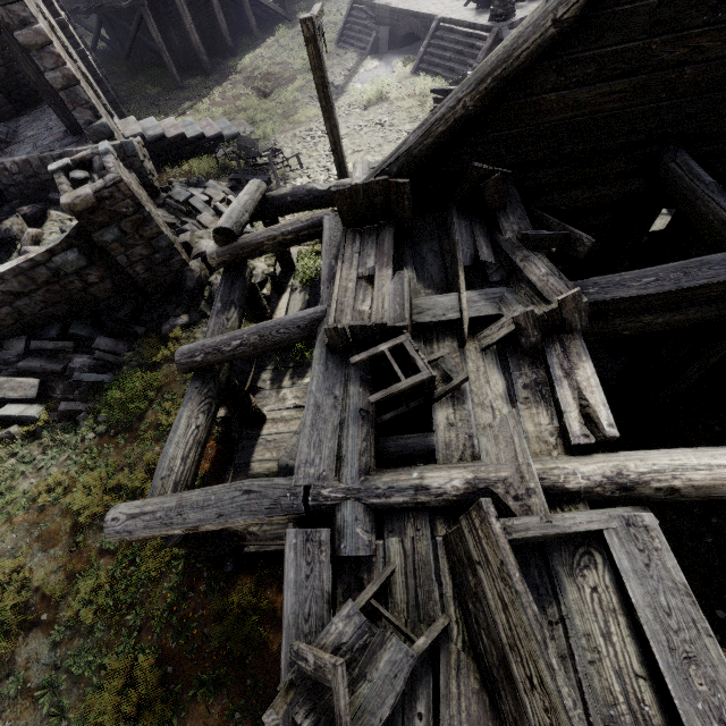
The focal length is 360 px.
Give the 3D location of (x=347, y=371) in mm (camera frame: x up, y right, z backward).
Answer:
(-92, -166, -3926)

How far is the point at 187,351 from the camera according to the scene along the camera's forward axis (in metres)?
5.20

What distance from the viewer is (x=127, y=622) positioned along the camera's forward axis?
579cm

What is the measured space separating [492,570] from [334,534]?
129 centimetres

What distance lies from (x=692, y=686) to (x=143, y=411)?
29.7ft

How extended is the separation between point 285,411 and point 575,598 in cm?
581

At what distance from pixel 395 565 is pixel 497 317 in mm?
2809

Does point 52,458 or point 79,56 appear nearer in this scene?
point 52,458

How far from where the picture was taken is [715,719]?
2092mm

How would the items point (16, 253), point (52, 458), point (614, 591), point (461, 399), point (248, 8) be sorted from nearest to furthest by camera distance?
point (614, 591)
point (461, 399)
point (52, 458)
point (16, 253)
point (248, 8)

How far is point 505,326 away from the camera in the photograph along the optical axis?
384cm

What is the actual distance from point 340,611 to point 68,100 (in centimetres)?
1613

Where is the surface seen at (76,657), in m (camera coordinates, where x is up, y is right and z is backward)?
(-4.49, -4.37, -5.54)

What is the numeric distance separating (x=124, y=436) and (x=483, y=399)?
295 inches

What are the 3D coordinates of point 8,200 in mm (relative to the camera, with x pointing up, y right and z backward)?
(5055, -11009, -11273)

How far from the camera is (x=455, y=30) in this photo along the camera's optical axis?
1545 cm

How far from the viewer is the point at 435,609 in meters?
2.71

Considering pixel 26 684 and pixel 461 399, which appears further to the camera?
pixel 26 684

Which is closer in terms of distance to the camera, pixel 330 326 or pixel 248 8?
pixel 330 326

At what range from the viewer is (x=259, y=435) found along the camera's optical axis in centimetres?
727

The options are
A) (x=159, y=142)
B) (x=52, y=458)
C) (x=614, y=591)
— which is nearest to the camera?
(x=614, y=591)

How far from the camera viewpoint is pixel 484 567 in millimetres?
2461

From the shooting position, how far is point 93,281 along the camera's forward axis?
8992 millimetres
